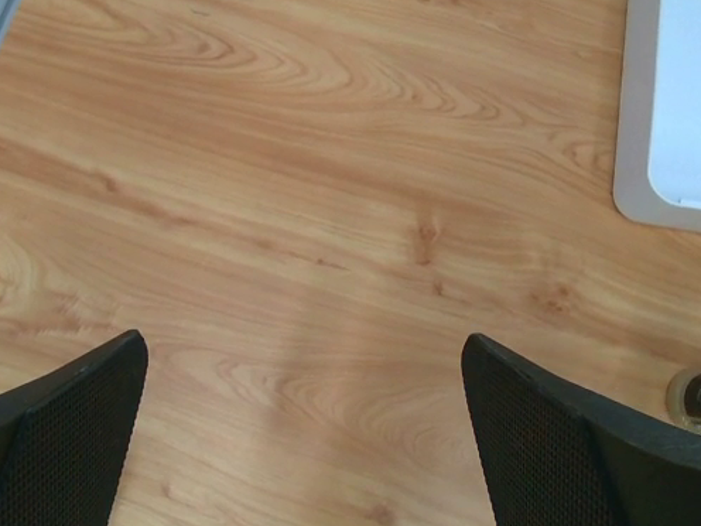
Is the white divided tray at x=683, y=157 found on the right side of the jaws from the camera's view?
Yes
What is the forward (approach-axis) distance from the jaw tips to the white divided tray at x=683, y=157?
208 mm
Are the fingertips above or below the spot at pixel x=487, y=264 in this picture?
Below
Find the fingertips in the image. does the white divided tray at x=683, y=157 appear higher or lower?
Higher
